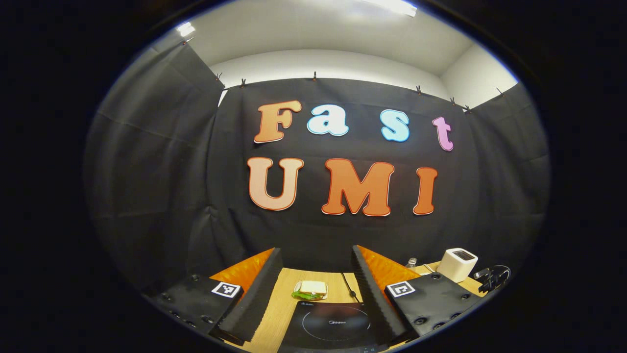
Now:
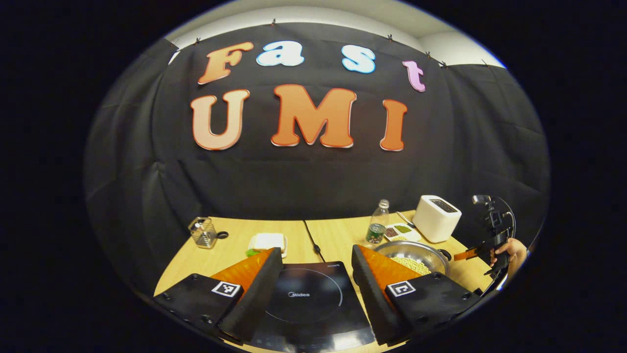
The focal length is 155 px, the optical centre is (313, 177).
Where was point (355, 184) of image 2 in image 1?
[390, 244]
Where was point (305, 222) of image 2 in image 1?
[343, 274]
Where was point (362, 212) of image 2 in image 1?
hidden
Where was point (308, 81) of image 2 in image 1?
[354, 154]
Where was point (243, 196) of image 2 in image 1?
[289, 251]
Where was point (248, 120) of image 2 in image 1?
[301, 188]
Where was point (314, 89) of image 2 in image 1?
[359, 163]
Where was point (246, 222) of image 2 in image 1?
[290, 271]
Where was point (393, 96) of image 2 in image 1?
[425, 162]
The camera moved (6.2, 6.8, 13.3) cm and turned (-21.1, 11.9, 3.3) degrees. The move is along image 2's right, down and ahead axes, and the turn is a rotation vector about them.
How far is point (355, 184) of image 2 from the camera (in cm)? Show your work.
Same point in image 1: (390, 244)
Lens distortion: too large to triangulate
Depth by eye ≈ 74.8 cm
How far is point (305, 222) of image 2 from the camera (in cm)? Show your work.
Same point in image 1: (343, 274)
Lens distortion: too large to triangulate
Depth by eye ≈ 71.5 cm
